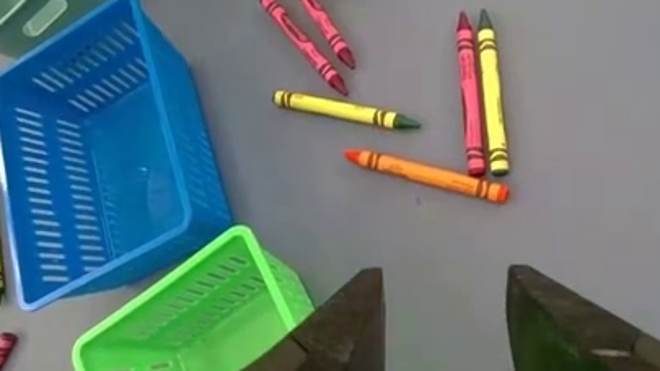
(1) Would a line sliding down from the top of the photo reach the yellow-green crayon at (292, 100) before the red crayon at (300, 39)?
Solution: no
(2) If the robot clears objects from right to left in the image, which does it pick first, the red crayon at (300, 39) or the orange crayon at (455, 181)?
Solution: the orange crayon
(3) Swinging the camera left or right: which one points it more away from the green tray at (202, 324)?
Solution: right
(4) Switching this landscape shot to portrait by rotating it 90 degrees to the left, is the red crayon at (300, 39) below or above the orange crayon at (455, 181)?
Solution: below
